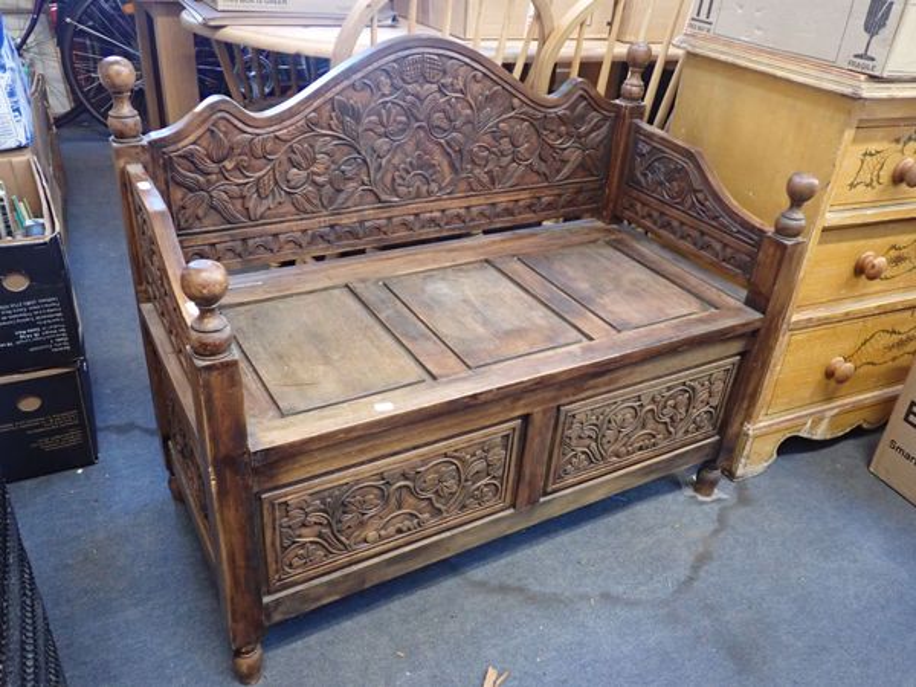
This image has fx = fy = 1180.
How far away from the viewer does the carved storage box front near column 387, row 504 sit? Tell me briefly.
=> Close to 2.07 m.
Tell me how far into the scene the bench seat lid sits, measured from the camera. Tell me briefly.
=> Roughly 2.22 m.
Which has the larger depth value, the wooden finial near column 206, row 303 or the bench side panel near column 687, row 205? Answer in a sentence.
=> I think the bench side panel.
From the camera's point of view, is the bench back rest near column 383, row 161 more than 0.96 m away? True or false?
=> true
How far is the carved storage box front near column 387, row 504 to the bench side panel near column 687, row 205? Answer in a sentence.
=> I'd say 0.92 m.
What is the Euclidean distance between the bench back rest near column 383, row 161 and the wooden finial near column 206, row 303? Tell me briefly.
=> roughly 0.70 m
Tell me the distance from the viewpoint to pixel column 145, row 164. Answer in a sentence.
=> It's 2.10 m away.
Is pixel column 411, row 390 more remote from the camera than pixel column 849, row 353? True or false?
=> false
